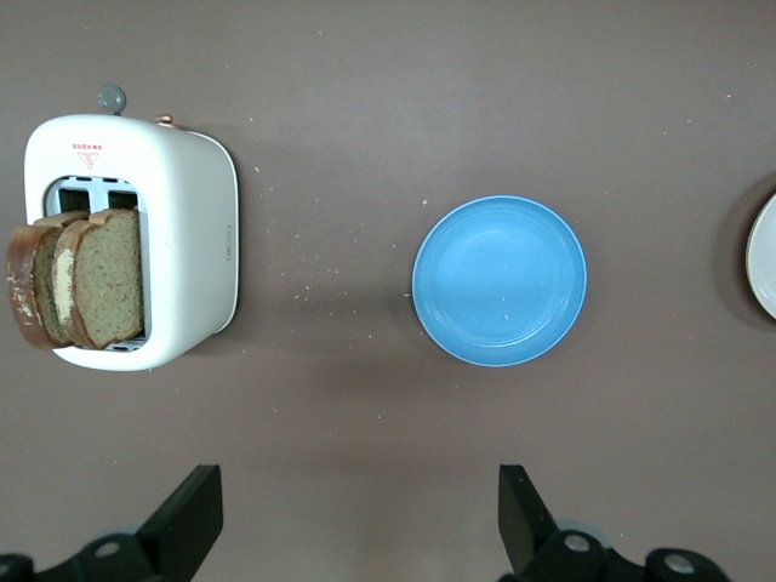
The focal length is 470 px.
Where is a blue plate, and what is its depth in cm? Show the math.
Pixel: (500, 275)
Endpoints: (412, 280), (586, 280)
Size in the image = 586 - 412 = 174 px
Physical size ≈ 19.8 cm
Depth = focal length · physical size / size in the image = 470 · 19.8 / 174 = 53.5 cm
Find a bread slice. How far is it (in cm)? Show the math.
Pixel: (98, 273)
Endpoints: (94, 213), (101, 348)
Size in the image = √((101 - 94)² + (348 - 213)²) = 135 px
Physical size ≈ 10.5 cm
Depth = focal length · physical size / size in the image = 470 · 10.5 / 135 = 36.6 cm
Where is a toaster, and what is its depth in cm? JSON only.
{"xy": [87, 163], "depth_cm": 38.0}
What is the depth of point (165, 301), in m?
0.405
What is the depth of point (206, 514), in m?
0.139
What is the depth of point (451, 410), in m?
0.594
